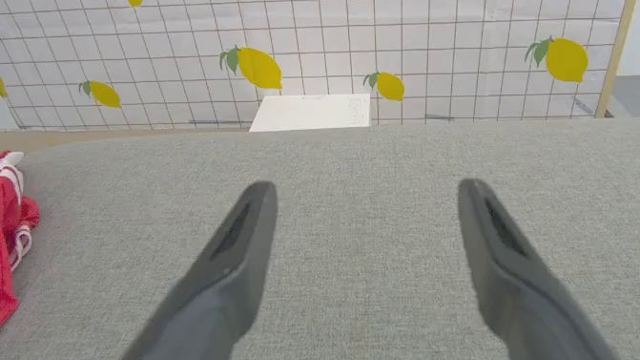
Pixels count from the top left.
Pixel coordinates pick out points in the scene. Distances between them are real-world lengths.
distance from the spot at pixel x=540, y=203 to the spot at pixel x=231, y=92 is roughly 779 mm
Seen from the camera, the spot at pixel x=262, y=136 lies further off than the spot at pixel x=540, y=203 by about 120 mm.
Ranking the spot at pixel x=205, y=92 and the spot at pixel x=442, y=357 by depth, the farther comes out as the spot at pixel x=205, y=92.
The scene depth at the spot at pixel x=231, y=92 is 989 mm.
A straight line from the spot at pixel x=262, y=136 to the spot at pixel x=503, y=28 would be 613 mm long.
The segment joining the spot at pixel x=205, y=92 and the spot at pixel x=442, y=357 has a length of 863 mm.
